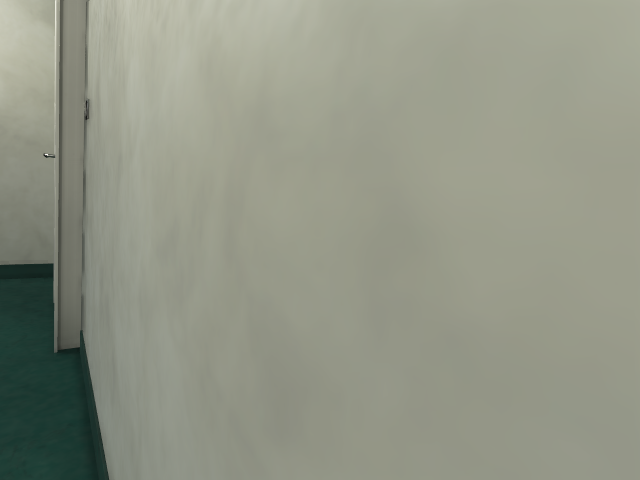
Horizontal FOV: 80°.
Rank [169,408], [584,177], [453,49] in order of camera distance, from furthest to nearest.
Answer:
[169,408] → [453,49] → [584,177]

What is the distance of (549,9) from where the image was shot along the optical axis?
13.1 centimetres

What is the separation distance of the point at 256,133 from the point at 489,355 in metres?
0.25

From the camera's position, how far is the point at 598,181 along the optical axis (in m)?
0.12

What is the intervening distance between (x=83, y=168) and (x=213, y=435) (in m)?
2.01

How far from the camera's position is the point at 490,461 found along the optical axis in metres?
0.15

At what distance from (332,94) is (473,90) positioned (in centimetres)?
9.9

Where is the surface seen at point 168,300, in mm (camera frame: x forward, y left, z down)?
(555, 219, 88)

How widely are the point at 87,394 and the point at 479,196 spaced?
75.92 inches

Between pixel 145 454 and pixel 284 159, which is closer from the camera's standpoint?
pixel 284 159

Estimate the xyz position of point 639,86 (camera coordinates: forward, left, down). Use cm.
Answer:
(11.1, -9.3, -4.5)

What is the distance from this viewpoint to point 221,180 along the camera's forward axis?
384 mm

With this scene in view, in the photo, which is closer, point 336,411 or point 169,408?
point 336,411

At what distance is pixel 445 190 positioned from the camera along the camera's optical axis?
16.6 cm

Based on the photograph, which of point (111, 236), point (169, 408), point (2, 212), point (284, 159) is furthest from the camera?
point (2, 212)

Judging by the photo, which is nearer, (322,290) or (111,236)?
(322,290)

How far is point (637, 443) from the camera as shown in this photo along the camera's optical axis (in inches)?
4.38

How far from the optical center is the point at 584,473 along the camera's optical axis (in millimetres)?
122

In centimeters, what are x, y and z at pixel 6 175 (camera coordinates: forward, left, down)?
(302.0, 246.9, -50.8)

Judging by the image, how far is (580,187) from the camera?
12.4 cm

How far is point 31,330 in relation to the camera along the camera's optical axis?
2.25 metres

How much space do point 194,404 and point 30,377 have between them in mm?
1831

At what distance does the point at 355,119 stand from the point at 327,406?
17.2 cm
